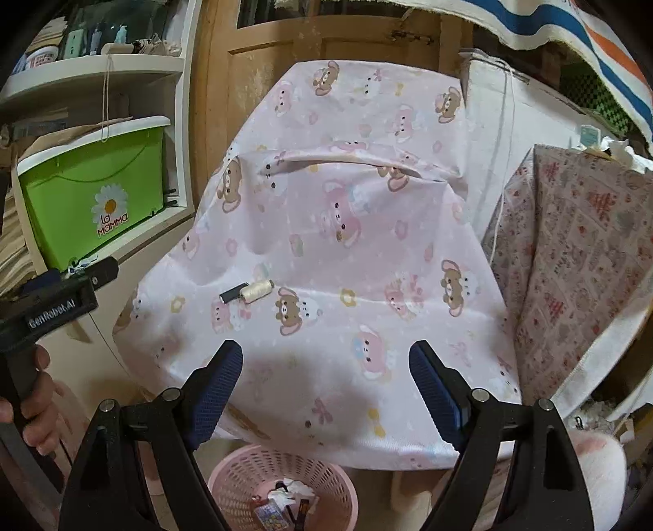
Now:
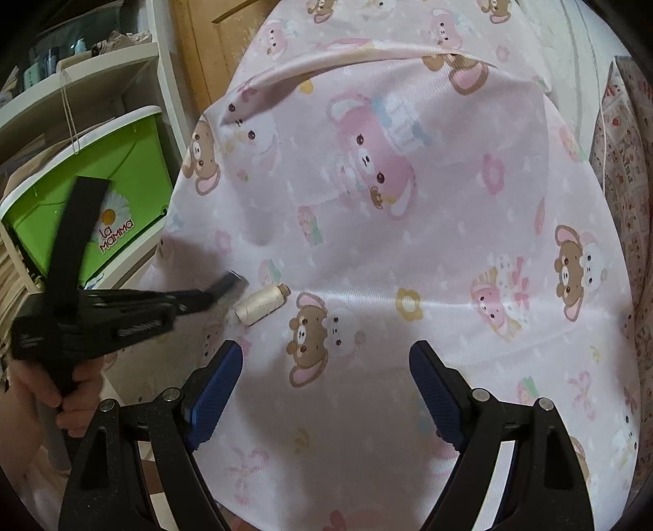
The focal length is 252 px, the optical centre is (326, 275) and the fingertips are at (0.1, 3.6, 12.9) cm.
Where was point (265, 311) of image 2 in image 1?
[260, 295]
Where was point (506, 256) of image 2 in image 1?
[406, 273]
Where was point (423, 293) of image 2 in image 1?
[356, 291]
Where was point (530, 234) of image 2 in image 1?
[421, 262]
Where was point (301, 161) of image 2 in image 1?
[299, 207]
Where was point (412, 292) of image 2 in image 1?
[350, 291]
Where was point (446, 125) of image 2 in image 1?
[380, 205]
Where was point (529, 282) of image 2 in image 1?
[422, 290]
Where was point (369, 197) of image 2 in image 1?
[335, 235]
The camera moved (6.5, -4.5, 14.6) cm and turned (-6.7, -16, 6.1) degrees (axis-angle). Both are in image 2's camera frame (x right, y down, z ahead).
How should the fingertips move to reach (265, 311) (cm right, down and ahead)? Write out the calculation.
Same point in image 1: (260, 295)
Lens distortion: small
Corrected for the turn = (260, 295) rotated by (6.7, 16, -6.1) degrees = (333, 268)
Parallax in x = 333 − 265 = 68 px
Pixels from centre = 333 − 326 = 7 px
Depth = (focal length × move right − pixels from centre × move ahead) / parallax = (252 × 6.5 − 7 × 14.6) / 68 = (1638 − 102.2) / 68 = 1535.8 / 68 = 22.6 cm
Right of the camera = (x − centre x) × depth / focal length = (265 − 326) × 22.6 / 252 = -5.5 cm
Down from the camera = (y − centre y) × depth / focal length = (311 − 275) × 22.6 / 252 = 3.2 cm
From the fingertips = (right, down, depth) − fingertips = (-5.5, 3.2, 22.6) − (0.1, 3.6, 12.9) = (-5.6, -0.4, 9.7) cm
If I closed now, would that point be between the fingertips? no
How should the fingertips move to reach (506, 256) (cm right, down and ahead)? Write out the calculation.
Same point in image 1: (406, 273)
Lens distortion: too large to triangulate
Estimated depth ≈ 16.2 cm
Right of the camera ≈ 14.3 cm
Down from the camera ≈ -1.5 cm
From the fingertips = (right, down, depth) − fingertips = (14.3, -1.5, 16.2) − (0.1, 3.6, 12.9) = (14.2, -5.1, 3.3) cm
If I closed now, would that point be between the fingertips? no
